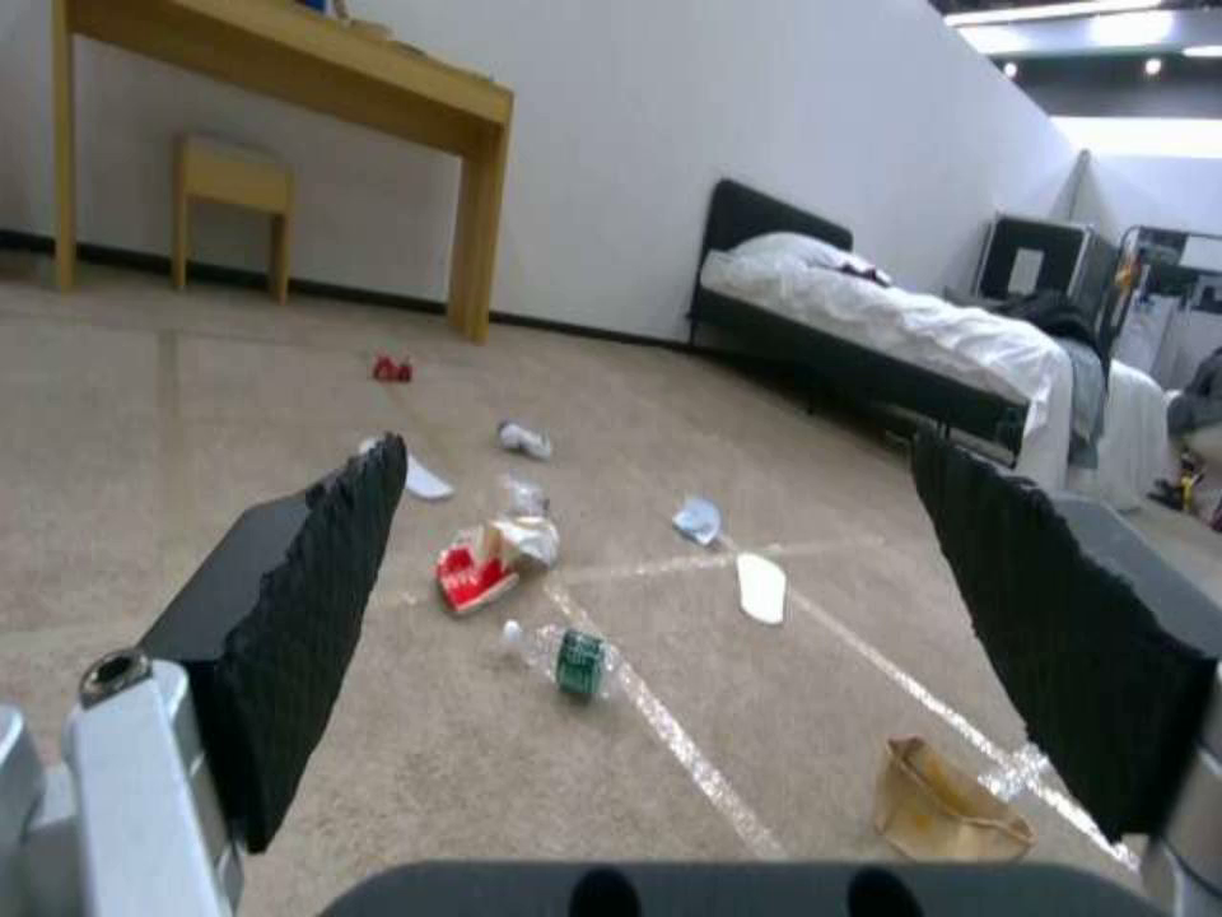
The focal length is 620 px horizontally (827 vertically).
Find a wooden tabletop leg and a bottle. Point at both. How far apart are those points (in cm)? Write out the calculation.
Wooden tabletop leg: at (70, 180), depth ≈ 185.2 cm
Bottle: at (579, 660), depth ≈ 85.8 cm
Offset in the image plane ≈ 179.0 cm
Depth offset = 185.2 − 85.8 = 99.4 cm
Total distance = √(offset in the image plane² + depth offset²) = √(179.0² + 99.4²) = 204.7 cm
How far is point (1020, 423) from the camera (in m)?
2.433
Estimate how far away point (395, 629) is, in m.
0.906
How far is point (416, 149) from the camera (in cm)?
279.5
